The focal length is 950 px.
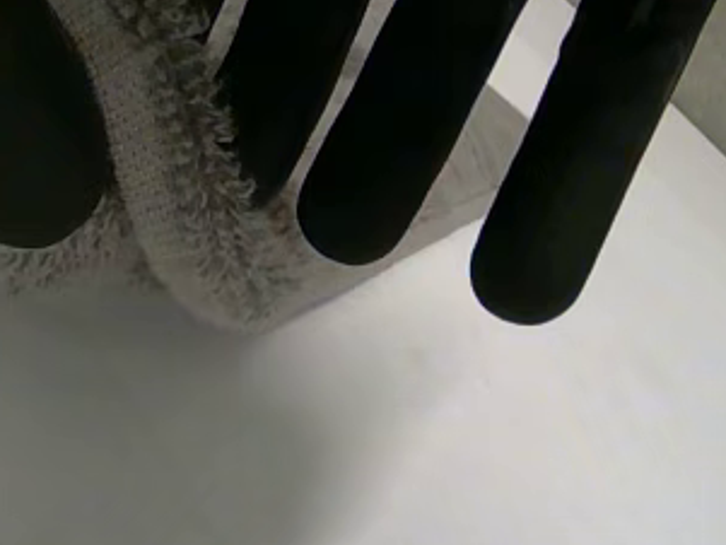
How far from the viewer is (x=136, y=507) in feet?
0.839

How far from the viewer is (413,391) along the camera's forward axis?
341 millimetres

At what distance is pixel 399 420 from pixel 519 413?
0.183 feet

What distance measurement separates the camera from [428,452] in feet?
1.066

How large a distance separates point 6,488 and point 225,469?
0.215ft

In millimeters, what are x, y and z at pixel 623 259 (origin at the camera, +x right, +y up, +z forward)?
(121, 6, 469)

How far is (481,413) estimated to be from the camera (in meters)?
0.350

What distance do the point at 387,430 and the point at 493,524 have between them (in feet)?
0.150

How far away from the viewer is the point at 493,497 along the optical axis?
0.327m

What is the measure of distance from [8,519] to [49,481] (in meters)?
0.016

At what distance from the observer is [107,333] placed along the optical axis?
0.288 m

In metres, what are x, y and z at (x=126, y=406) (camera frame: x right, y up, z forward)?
(-0.070, -0.040, 0.275)

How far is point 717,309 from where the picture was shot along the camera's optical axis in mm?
485

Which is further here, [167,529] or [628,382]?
[628,382]

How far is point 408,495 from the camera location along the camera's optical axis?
1.013ft

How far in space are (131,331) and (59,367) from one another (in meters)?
0.029

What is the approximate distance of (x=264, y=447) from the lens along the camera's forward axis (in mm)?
291

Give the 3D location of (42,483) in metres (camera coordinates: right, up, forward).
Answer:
(-0.086, -0.057, 0.246)

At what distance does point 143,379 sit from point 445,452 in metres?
0.108
